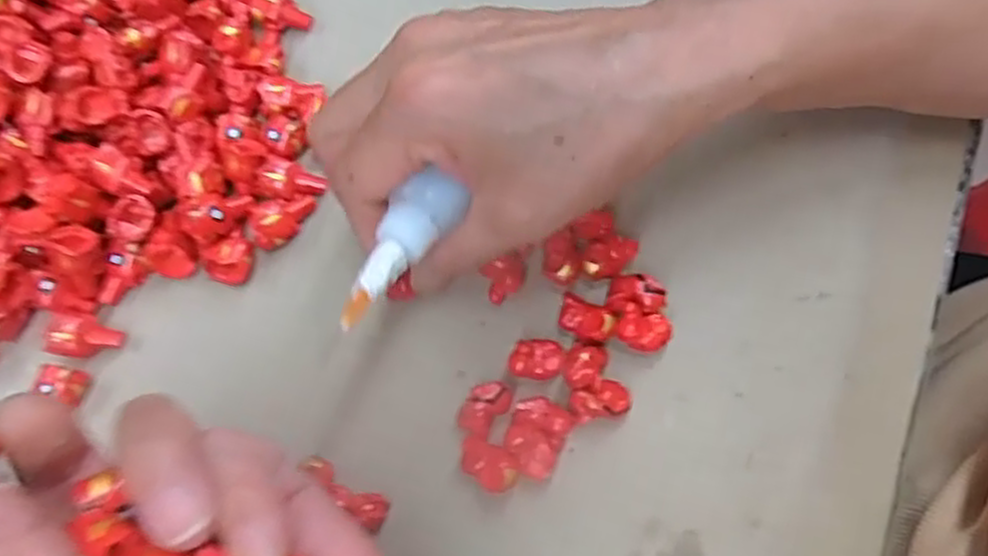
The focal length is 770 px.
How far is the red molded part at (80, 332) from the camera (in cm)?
27.9
